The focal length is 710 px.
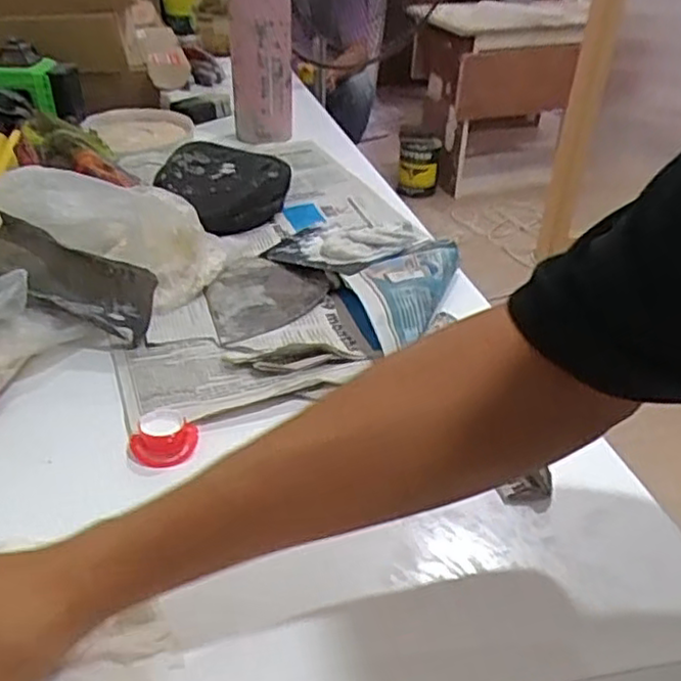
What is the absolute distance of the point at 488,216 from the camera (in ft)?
9.247

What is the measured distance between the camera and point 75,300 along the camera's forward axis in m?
0.542

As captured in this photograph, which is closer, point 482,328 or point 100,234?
point 482,328

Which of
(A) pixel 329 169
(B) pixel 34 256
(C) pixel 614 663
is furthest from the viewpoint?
(A) pixel 329 169

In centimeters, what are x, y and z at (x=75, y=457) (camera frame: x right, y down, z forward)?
(-19.5, 8.6, 50.7)

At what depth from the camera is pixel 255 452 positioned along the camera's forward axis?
0.301m

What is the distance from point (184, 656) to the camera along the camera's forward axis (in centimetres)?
32.7

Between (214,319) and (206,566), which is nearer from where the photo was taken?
(206,566)

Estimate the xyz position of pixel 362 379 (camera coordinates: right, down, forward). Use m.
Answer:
(0.010, 0.018, 0.314)

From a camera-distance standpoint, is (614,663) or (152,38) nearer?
(614,663)

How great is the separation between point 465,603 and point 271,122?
76.6 centimetres

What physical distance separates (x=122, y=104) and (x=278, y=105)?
223 mm

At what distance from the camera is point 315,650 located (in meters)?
0.334

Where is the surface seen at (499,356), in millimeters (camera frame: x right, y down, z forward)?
(69, 7, 310)

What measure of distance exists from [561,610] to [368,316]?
267mm

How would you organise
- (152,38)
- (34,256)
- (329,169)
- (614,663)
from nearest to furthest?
(614,663), (34,256), (329,169), (152,38)

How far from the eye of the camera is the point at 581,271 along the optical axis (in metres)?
0.311

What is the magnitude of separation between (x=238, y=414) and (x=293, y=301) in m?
0.150

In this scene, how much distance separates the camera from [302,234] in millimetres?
717

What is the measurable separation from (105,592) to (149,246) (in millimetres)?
386

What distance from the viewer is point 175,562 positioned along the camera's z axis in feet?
0.925

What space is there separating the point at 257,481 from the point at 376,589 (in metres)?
0.121

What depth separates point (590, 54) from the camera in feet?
7.493
